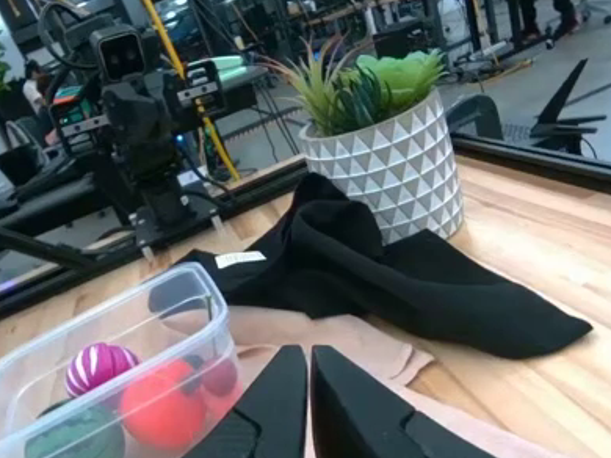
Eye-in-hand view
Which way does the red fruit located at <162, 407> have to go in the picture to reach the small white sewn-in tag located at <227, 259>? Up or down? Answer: up
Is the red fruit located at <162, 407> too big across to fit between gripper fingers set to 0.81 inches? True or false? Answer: true
